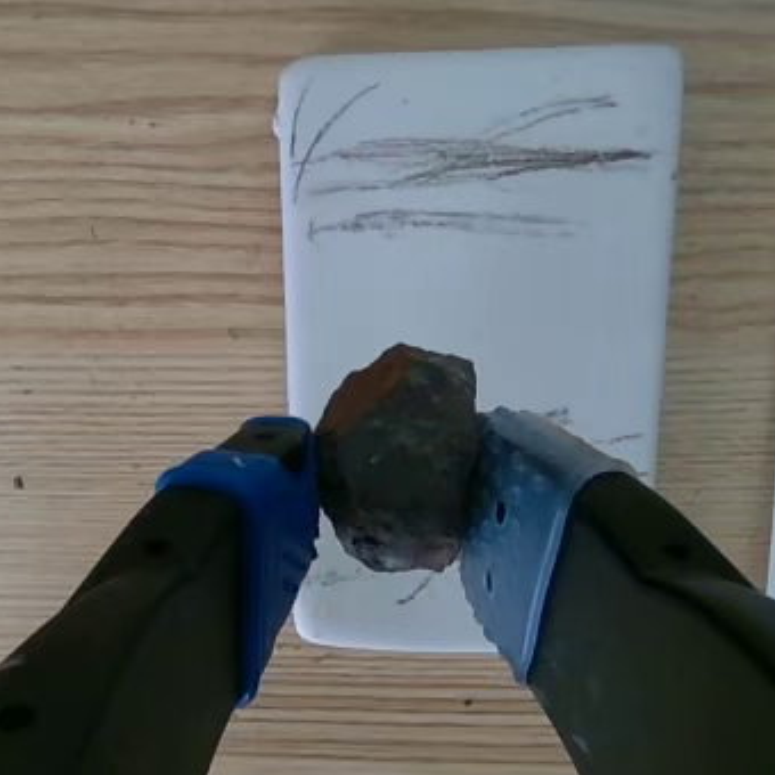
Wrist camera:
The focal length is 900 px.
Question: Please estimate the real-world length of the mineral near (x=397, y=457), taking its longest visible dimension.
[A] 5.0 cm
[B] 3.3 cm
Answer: [B]

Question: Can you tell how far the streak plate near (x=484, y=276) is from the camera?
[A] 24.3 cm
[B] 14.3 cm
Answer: [B]

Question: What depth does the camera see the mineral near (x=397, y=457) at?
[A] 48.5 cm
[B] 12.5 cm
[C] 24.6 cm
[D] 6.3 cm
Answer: [B]

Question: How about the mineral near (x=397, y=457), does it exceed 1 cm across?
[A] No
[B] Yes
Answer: [B]

